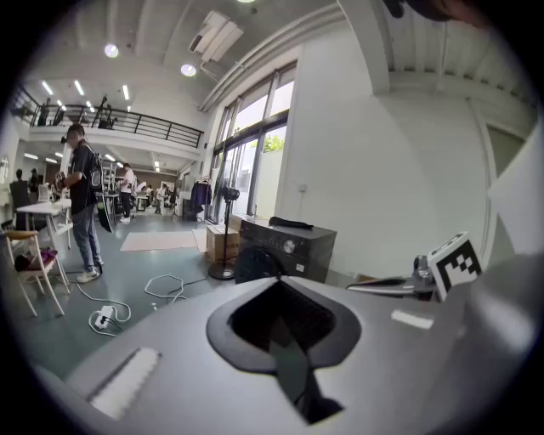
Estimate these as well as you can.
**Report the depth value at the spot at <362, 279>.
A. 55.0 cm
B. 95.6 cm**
B

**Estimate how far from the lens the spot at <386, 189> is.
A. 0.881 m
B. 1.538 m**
A

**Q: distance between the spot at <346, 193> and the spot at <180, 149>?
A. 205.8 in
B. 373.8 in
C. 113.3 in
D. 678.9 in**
A

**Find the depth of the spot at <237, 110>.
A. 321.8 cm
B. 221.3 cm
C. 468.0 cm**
A

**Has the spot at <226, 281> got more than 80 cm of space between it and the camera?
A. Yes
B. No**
A

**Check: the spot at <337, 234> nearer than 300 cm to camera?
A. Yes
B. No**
A

